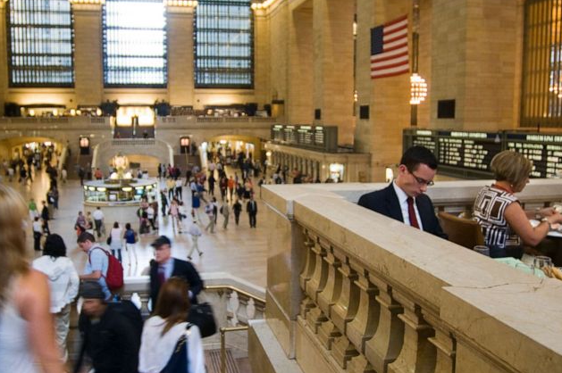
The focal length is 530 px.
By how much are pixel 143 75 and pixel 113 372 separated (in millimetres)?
40454

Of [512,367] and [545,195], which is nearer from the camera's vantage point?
[512,367]

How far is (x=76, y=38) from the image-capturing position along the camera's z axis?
3805 centimetres

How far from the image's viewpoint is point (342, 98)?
87.9 feet

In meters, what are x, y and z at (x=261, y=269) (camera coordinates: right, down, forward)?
(-0.44, 1.83, 11.83)

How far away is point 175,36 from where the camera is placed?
131ft

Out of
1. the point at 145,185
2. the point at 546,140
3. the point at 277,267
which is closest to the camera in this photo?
the point at 277,267

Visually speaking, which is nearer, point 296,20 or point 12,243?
point 12,243

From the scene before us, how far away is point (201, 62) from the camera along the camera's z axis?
42.0m

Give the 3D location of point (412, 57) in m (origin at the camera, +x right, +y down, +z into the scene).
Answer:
(6.73, -6.64, 27.34)

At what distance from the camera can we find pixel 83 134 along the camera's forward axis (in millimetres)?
32634

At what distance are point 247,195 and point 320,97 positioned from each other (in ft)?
31.4

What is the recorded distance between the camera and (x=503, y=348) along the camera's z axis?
132 cm

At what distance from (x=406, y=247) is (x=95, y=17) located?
40.8 m

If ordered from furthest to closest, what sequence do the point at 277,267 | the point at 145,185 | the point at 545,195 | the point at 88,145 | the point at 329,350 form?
the point at 88,145
the point at 145,185
the point at 545,195
the point at 277,267
the point at 329,350

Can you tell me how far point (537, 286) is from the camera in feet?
5.27

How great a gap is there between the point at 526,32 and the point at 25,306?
2313cm

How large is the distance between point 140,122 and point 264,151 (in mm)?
9010

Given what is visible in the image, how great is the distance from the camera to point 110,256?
524cm

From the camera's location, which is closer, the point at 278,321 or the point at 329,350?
the point at 329,350

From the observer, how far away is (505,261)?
2926 millimetres

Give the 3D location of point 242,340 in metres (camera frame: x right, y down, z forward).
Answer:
(-0.42, 1.68, 5.82)

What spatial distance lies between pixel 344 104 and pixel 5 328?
25.9m
